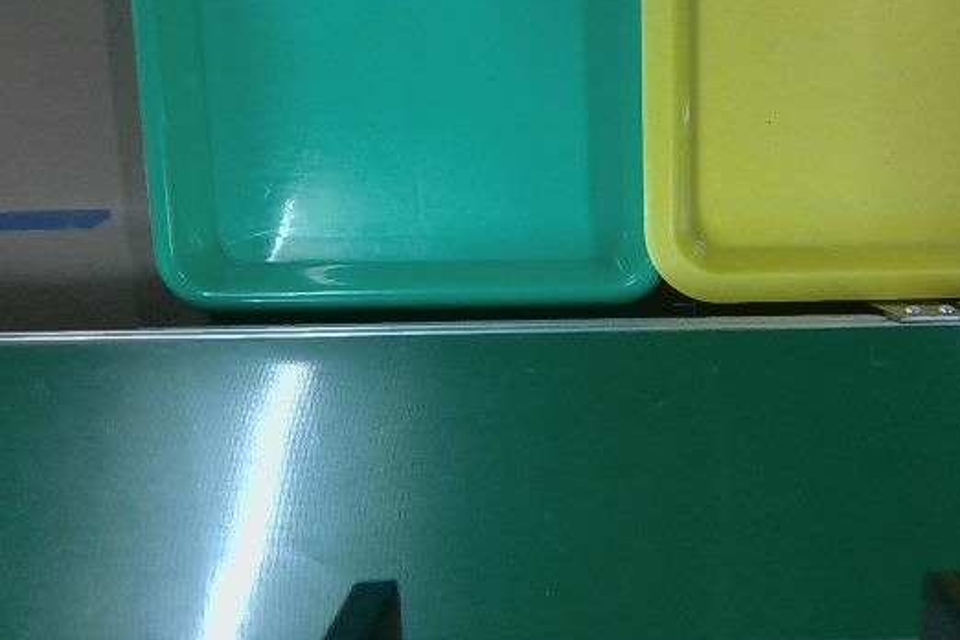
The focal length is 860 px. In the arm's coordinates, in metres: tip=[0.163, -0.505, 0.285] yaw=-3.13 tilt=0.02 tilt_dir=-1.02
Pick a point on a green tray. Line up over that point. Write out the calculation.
Green tray: pixel (390, 37)
Going straight down, the gripper lands at: (627, 372)
Gap right in the image: about -0.113 m
Gap up in the image: about 0.160 m
Image right, in the arm's axes = (cos(yaw), sin(yaw)) = (cos(-3.13), sin(-3.13)) = (-1.000, -0.012)
Image up, in the arm's axes = (-sin(yaw), cos(yaw)) = (0.012, -1.000)
Move = gap right * image right + gap up * image up = -0.113 * (-1.000, -0.012) + 0.160 * (0.012, -1.000) = (0.115, -0.159) m
Goal = tip + move = (0.163, -0.505) + (0.115, -0.159) = (0.278, -0.664) m
Distance to move = sqrt(0.115^2 + (-0.159)^2) = 0.196 m
Lined up before the move (within 0.02 m)? 0.196 >= 0.02, so no
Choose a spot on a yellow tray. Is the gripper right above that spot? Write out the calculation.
Yellow tray: pixel (913, 43)
Going straight down, the gripper lands at: (627, 372)
Gap right in the image: about 0.145 m
Gap up in the image: about 0.151 m
Image right, in the arm's axes = (cos(yaw), sin(yaw)) = (cos(-3.13), sin(-3.13)) = (-1.000, -0.012)
Image up, in the arm's axes = (-sin(yaw), cos(yaw)) = (0.012, -1.000)
Move = gap right * image right + gap up * image up = 0.145 * (-1.000, -0.012) + 0.151 * (0.012, -1.000) = (-0.143, -0.153) m
Goal = tip + move = (0.163, -0.505) + (-0.143, -0.153) = (0.020, -0.658) m
Distance to move = sqrt((-0.143)^2 + (-0.153)^2) = 0.209 m
Lined up (within 0.02 m)? 0.209 >= 0.02, so no
